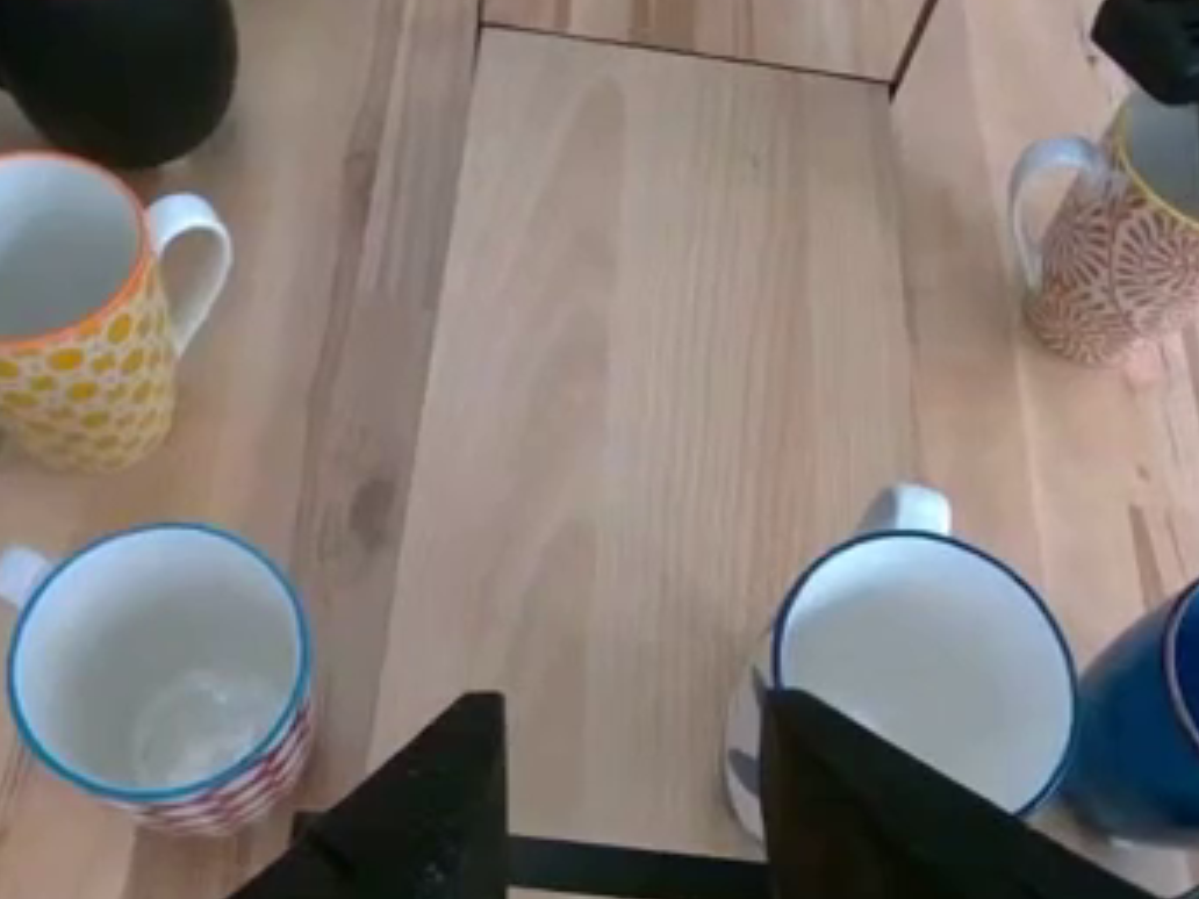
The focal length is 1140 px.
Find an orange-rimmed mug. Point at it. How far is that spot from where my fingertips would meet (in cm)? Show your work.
Where the fingertips would meet: at (643, 740), depth ~ 10.9 cm
Orange-rimmed mug: at (26, 235), depth ~ 41.2 cm
Forward = object depth - fingertip depth = 41.2 - 10.9 = 30.3 cm
Right of the fingertips ~ -19.6 cm
Down from the fingertips ~ -13.3 cm
Straight-line distance = sqrt(forward**2 + right**2 + down**2) = sqrt(30.3**2 + (-19.6)**2 + (-13.3)**2) = 38.5 cm
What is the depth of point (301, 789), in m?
0.418
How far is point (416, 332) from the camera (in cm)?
51.4
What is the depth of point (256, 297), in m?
0.513
